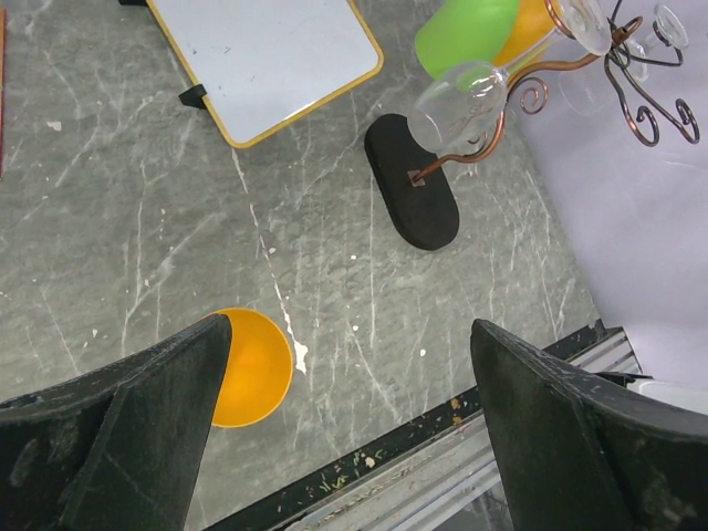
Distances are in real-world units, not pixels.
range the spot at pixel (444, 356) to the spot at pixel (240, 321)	35.7 centimetres
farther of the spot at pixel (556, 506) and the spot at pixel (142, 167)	The spot at pixel (142, 167)
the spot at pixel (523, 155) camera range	83.3 centimetres
